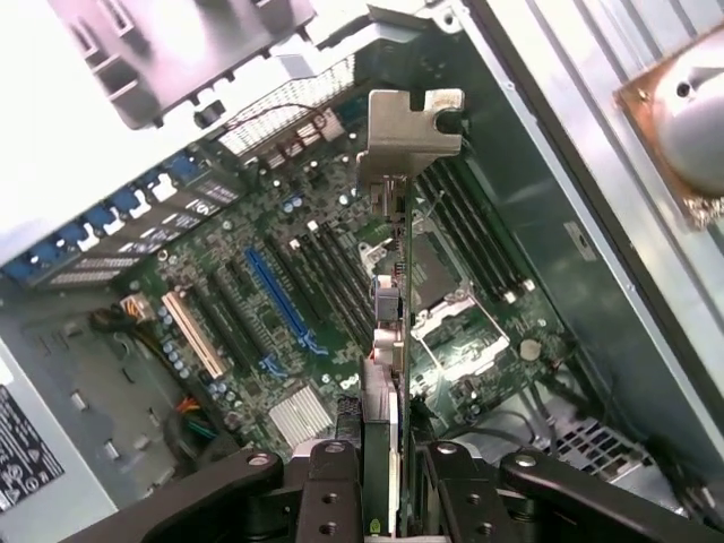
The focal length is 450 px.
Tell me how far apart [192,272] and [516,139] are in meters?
0.290

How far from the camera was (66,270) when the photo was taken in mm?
304

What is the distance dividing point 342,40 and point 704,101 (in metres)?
0.325

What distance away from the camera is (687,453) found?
31.6cm

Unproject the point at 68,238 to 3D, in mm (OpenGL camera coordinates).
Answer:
(-187, 25, -281)

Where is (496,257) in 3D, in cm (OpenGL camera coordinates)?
(12.3, 1.8, -40.4)

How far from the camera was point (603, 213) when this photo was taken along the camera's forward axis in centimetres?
25.6

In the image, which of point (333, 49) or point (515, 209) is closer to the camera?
point (333, 49)

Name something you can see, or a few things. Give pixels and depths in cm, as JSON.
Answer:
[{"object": "gpu", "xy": [390, 341], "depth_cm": 15.0}, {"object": "motherboard", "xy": [261, 341], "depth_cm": 40.4}, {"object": "CPU socket", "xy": [453, 328], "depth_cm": 40.6}]

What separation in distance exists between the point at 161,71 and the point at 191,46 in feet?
0.120

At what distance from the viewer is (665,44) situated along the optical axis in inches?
16.73

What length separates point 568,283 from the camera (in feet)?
1.137

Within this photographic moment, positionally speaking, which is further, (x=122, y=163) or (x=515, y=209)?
(x=515, y=209)

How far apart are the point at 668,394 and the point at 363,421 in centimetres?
25.3

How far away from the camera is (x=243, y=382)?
0.405 m

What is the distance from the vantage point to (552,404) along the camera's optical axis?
1.407 feet

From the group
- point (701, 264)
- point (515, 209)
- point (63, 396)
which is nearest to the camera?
point (63, 396)

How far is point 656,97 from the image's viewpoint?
41.3 cm
